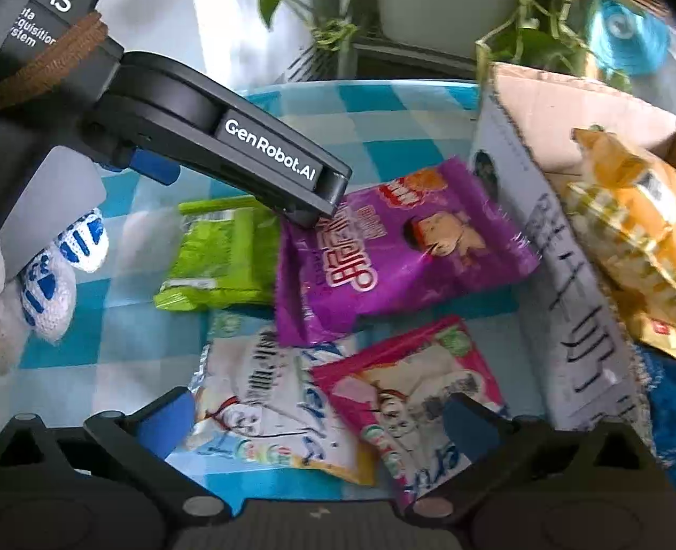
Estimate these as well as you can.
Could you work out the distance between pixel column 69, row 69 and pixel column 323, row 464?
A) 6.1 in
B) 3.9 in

A

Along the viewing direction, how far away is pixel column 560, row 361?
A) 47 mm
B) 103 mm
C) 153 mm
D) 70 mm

C

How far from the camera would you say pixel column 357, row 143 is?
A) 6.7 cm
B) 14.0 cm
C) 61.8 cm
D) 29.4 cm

D

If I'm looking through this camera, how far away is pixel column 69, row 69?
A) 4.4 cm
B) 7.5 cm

B

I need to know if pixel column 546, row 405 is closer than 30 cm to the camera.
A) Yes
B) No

A

